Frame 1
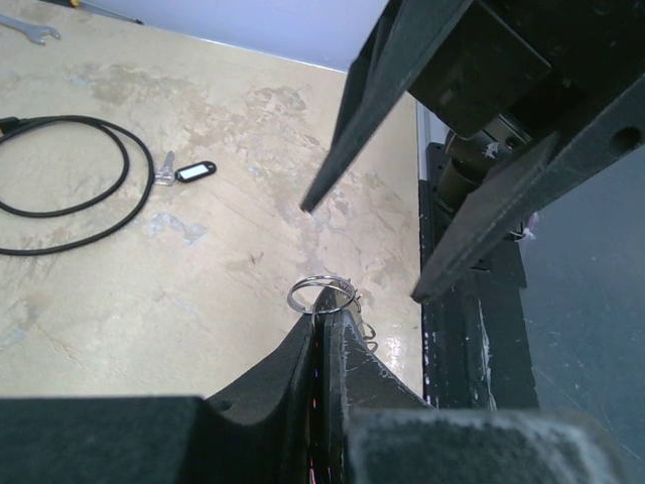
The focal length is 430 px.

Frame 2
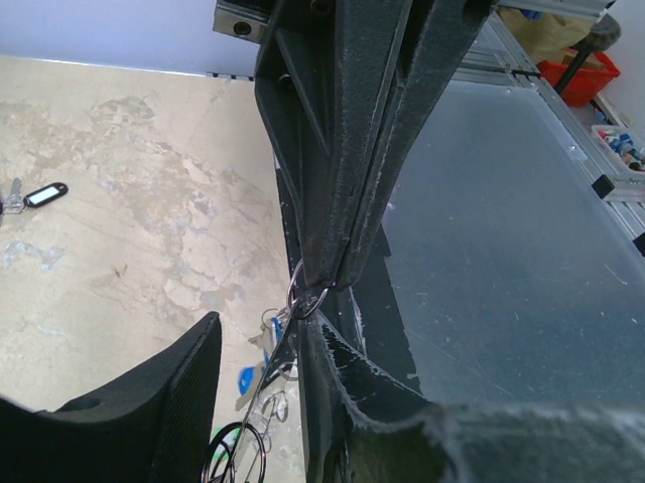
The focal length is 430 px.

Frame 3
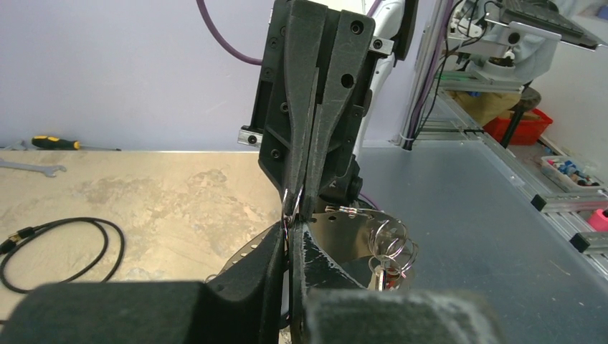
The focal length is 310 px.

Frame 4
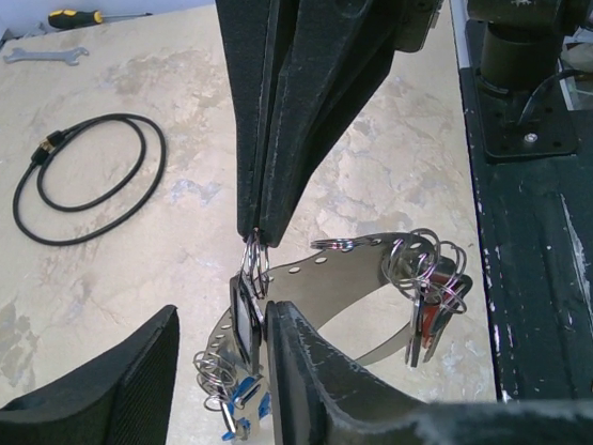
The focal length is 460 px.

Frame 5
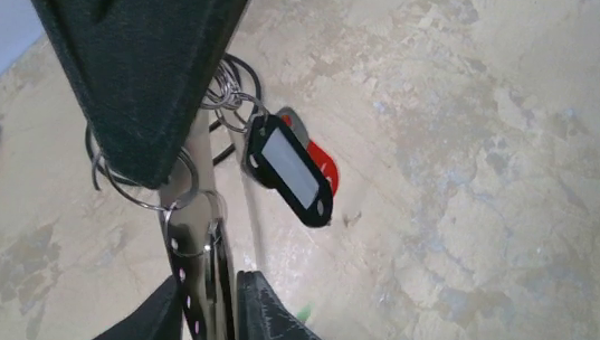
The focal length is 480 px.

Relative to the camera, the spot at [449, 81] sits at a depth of 46.2 centimeters.
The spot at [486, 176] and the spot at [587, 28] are 19.4 centimeters apart.
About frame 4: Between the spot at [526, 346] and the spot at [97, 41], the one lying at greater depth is the spot at [97, 41].
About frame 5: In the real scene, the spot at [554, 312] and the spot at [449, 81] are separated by 22.4 centimeters, point to point.
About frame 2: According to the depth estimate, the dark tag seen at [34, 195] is 44.9 centimeters from the camera.
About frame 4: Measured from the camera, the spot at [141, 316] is 39.7 centimeters away.
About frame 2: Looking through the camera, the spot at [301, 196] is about 13.6 centimeters away.
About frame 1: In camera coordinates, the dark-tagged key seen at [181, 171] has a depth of 49.7 centimeters.
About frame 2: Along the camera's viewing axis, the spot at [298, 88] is 12.8 centimeters out.
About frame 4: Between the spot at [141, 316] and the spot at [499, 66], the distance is 38.3 centimeters.
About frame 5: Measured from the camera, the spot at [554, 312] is 32.1 centimeters away.
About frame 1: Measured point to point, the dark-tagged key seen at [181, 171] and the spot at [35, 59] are 27.0 centimeters apart.
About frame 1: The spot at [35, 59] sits 57.4 centimeters from the camera.
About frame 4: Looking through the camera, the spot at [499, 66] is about 41.8 centimeters away.
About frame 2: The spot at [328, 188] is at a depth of 11.6 centimeters.
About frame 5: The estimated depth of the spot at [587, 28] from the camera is 47.5 centimeters.
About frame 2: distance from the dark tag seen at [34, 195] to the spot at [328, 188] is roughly 46.1 centimeters
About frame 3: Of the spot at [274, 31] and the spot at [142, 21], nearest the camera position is the spot at [274, 31].
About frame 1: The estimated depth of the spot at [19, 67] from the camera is 56.2 centimeters.
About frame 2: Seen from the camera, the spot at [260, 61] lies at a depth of 14.4 centimeters.
